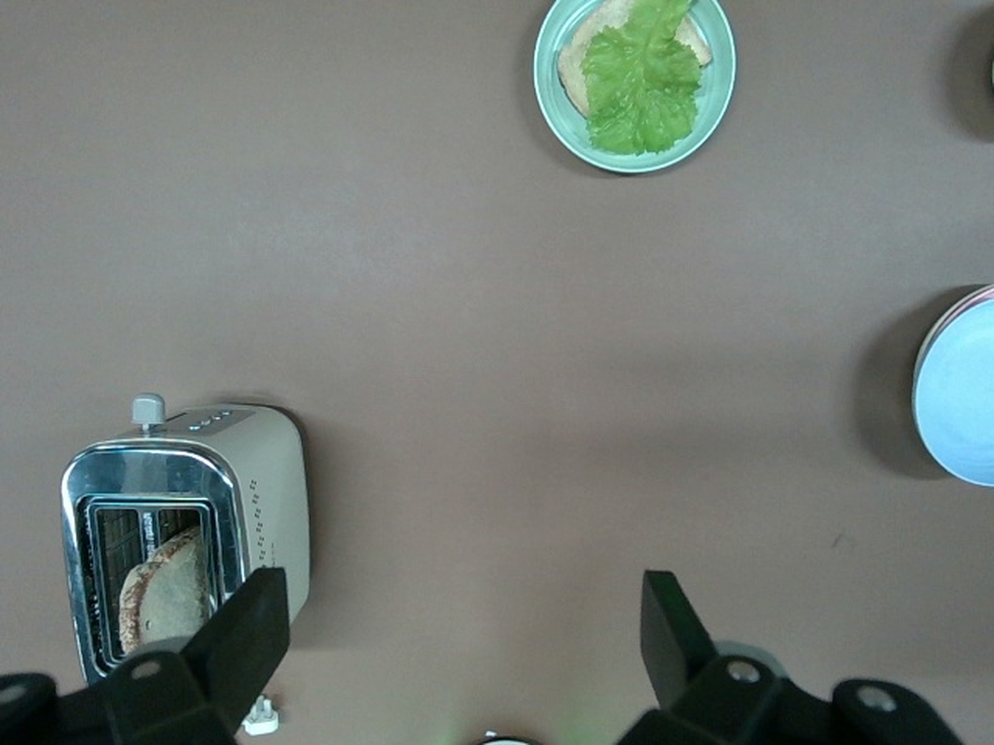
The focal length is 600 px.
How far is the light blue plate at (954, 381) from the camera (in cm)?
64.2
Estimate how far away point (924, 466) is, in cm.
67.1
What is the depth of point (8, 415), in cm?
65.5
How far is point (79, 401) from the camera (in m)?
0.654
